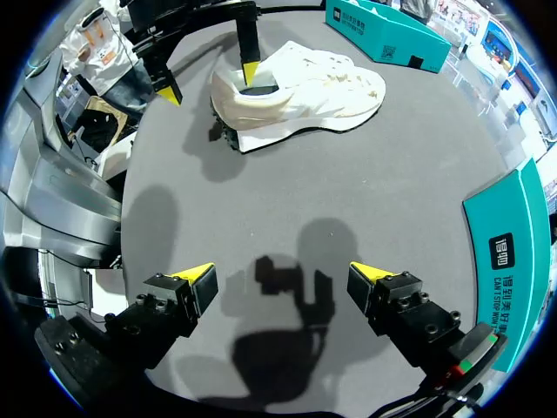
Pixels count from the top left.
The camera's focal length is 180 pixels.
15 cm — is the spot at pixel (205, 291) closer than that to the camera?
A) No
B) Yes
B)
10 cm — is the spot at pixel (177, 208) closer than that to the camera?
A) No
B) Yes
A)
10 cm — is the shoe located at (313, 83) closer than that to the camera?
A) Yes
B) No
B)
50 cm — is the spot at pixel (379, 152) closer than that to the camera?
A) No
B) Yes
B)
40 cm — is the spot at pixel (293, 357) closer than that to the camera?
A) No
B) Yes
B)
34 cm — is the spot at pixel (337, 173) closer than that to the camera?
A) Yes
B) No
A)
